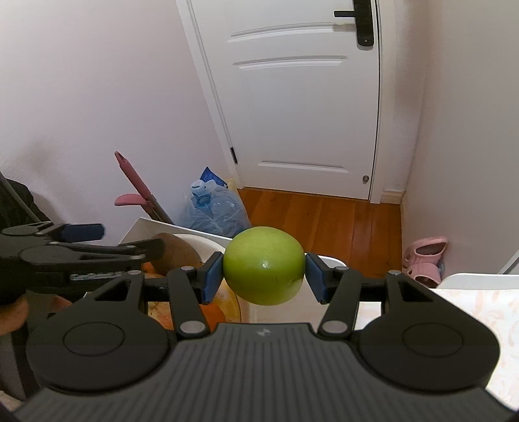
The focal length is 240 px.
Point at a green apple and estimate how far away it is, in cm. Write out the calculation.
Pixel: (263, 261)
Edges: (223, 265), (304, 265)
Size in pixels = 304 − 223 = 81 px
Real size ≈ 4.2 cm
Distance from the camera = focal length × real size ÷ size in pixels = 240 × 4.2 ÷ 81 = 12.4 cm
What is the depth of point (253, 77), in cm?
96.3
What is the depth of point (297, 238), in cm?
118.2
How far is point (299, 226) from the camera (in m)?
1.224
